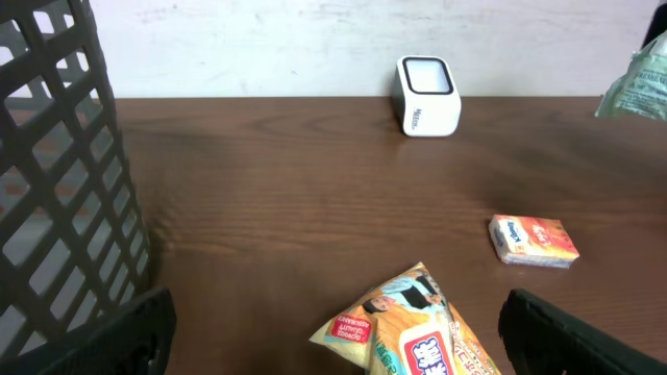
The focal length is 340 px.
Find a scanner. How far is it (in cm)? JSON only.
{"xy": [429, 96], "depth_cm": 48.7}
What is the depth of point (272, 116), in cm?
54.2
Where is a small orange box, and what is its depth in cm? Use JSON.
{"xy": [533, 240], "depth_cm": 35.1}
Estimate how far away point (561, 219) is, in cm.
41.6
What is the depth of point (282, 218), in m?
0.382
